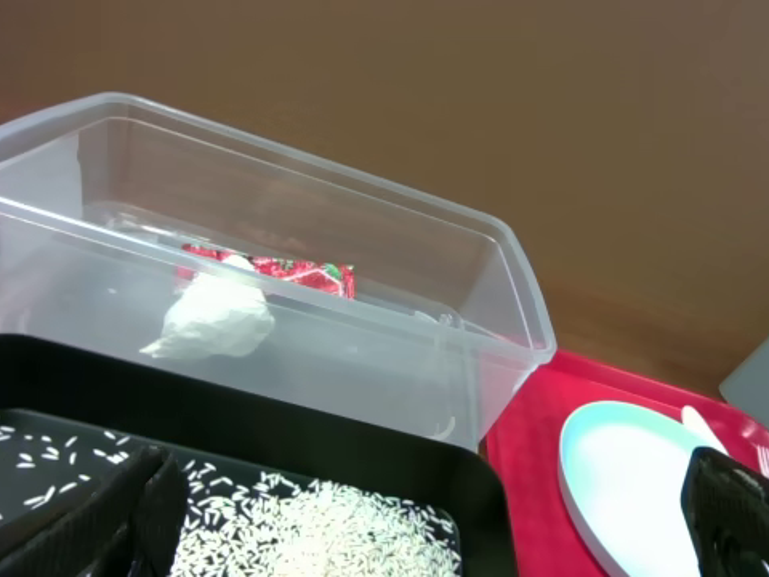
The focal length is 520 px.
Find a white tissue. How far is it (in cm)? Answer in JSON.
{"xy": [218, 321], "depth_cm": 25.7}
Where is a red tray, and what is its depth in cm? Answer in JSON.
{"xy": [574, 382], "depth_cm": 45.7}
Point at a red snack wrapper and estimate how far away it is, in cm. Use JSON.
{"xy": [329, 278], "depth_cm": 41.9}
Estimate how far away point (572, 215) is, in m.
0.619
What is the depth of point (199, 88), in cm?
53.7
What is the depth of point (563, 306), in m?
0.592
